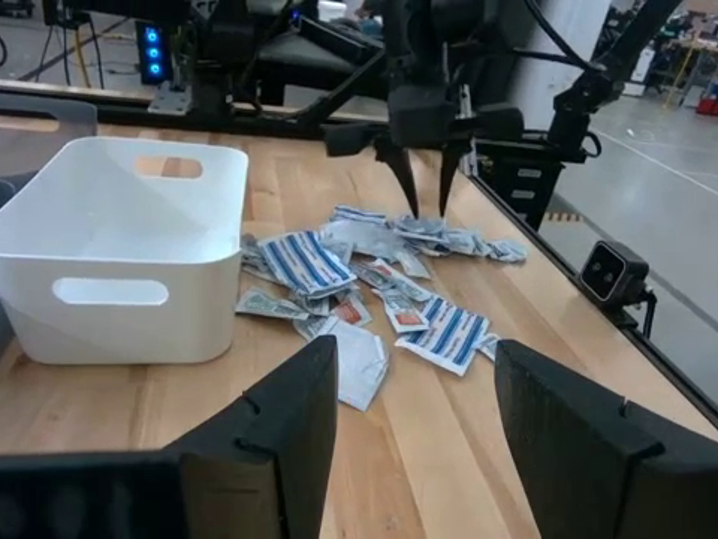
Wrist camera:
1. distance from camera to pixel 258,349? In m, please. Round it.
Approximately 0.35 m.
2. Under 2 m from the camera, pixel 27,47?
Nope.
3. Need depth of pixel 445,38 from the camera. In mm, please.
Approximately 406 mm.
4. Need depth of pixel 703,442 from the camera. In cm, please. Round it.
Approximately 6 cm.
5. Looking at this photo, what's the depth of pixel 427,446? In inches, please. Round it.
Approximately 12 in.
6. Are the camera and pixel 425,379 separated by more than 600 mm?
Nope.
